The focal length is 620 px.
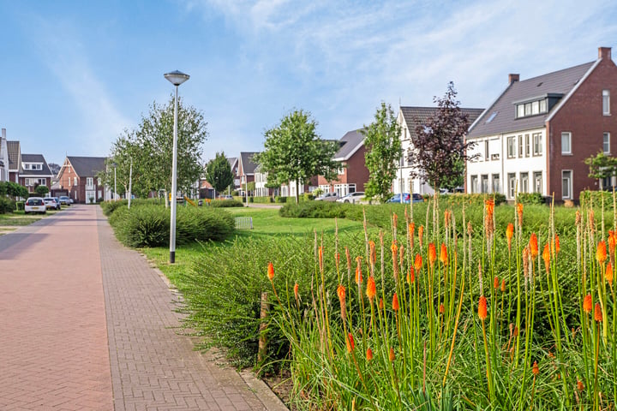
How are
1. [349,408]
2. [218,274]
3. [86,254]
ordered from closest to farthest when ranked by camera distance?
[349,408]
[218,274]
[86,254]

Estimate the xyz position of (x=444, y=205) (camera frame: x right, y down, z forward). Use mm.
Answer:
(4718, -15, 21641)

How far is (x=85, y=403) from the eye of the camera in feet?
16.9

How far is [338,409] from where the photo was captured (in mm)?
4062

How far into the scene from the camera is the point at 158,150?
29.5 m

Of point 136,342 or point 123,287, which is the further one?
point 123,287

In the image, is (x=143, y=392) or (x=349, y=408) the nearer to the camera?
(x=349, y=408)

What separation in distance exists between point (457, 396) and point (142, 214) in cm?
1821

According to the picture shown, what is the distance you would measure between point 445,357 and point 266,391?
1.91 m

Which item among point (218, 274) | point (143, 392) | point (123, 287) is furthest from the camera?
point (123, 287)

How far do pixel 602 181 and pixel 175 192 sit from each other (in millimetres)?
35284

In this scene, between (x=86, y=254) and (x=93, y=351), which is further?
(x=86, y=254)

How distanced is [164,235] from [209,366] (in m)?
14.5

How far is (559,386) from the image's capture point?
3.71 m

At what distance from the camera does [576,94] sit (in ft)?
146

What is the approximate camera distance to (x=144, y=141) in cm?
2977

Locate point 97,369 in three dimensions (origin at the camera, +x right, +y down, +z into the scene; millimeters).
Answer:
(-2085, 1620, 6148)

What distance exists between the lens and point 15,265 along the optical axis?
50.3 feet

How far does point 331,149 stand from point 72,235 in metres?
21.6

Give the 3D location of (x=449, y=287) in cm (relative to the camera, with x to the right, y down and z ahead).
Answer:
(129, 75, 569)

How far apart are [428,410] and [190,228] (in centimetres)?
1748

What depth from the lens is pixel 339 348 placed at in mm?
4414

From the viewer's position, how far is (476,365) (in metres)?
3.74
